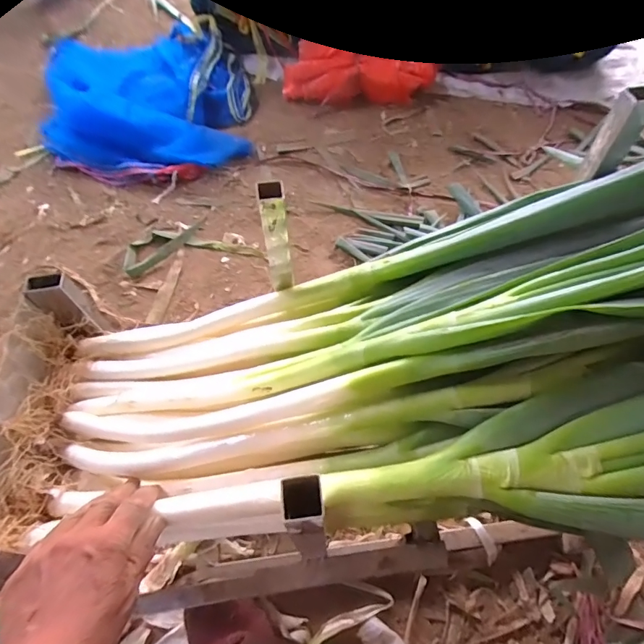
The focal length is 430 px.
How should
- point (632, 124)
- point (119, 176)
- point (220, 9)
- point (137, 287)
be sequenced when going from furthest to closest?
point (220, 9) > point (119, 176) > point (137, 287) > point (632, 124)

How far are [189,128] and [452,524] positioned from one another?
0.98 meters

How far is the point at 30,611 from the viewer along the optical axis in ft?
0.86

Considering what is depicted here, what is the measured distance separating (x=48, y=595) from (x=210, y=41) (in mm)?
1287

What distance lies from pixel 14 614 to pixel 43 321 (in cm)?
23.4

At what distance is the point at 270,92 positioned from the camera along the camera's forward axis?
3.806ft

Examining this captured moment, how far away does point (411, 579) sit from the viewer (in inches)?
22.70

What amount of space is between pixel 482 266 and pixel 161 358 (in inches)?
13.70

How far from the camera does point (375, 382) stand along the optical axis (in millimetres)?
358

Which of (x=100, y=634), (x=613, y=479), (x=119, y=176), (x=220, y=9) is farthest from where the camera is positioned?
(x=220, y=9)

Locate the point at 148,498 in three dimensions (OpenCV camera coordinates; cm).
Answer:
(-14.0, 14.3, 35.2)

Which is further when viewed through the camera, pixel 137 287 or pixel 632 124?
pixel 137 287

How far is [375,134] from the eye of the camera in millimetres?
1069

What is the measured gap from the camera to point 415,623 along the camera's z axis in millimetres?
555

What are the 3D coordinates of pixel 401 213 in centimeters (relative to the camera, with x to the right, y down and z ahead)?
(17.2, -23.6, 94.2)

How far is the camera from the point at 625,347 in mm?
332

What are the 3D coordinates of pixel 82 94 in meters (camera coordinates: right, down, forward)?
(-0.561, -0.533, 1.018)

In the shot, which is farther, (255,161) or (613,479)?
(255,161)

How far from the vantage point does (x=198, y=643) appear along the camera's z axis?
20.33 inches

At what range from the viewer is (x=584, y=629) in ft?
1.76

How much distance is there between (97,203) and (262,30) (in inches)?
25.44

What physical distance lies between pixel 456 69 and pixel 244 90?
1.885 ft

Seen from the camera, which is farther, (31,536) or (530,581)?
(530,581)
